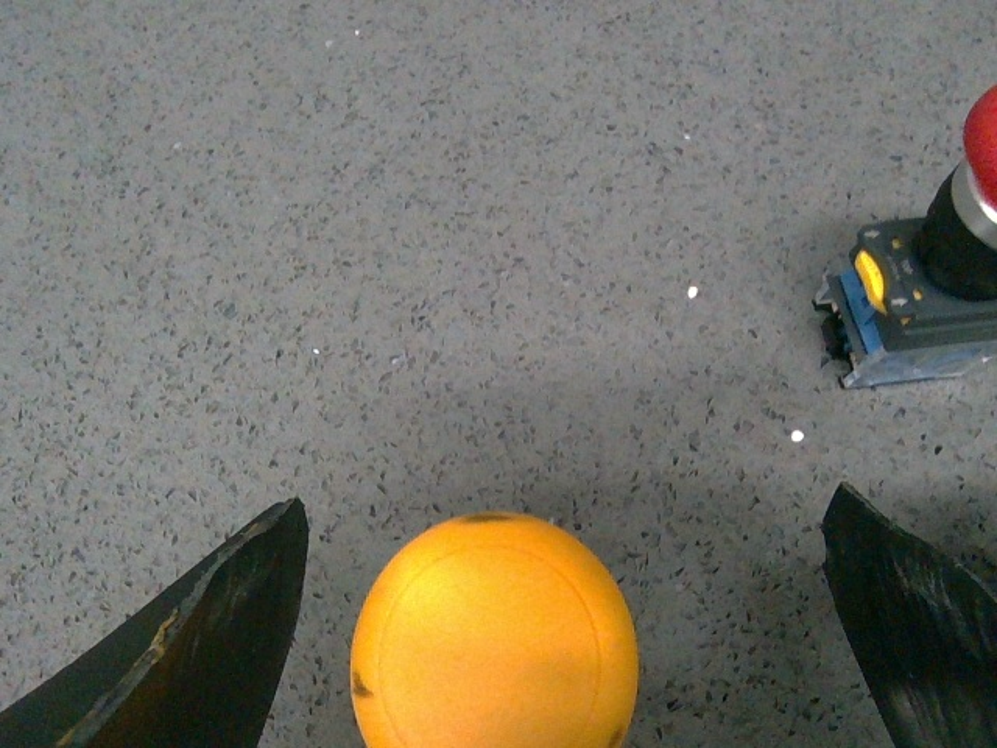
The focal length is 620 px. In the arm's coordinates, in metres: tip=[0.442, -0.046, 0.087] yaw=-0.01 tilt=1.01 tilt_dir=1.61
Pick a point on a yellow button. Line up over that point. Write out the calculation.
Yellow button: at (496, 631)
Where the gripper would land: (552, 513)
Gap right in the image: about -0.008 m
Gap up in the image: about -0.020 m
Image right, in the arm's axes = (cos(yaw), sin(yaw)) = (cos(-0.01), sin(-0.01)) = (1.000, -0.010)
Image up, in the arm's axes = (-sin(yaw), cos(yaw)) = (0.010, 1.000)
Move = gap right * image right + gap up * image up = -0.008 * (1.000, -0.010) + (-0.020) * (0.010, 1.000) = (-0.008, -0.020) m
Target = tip + move = (0.442, -0.046) + (-0.008, -0.020) = (0.434, -0.066) m
Length of the move = sqrt((-0.008)^2 + (-0.020)^2) = 0.022 m
Lined up to begin with (within 0.02 m)? 0.022 >= 0.02, so no
